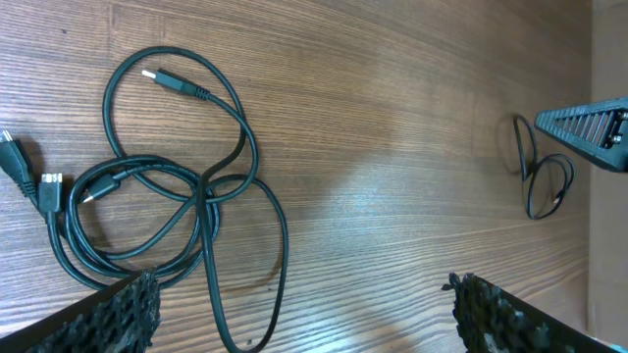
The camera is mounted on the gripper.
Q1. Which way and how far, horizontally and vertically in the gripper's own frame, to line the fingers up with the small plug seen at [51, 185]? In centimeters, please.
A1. left 17.8 centimeters, down 2.7 centimeters

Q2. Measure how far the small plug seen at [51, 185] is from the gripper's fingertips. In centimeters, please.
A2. around 21.5 centimeters

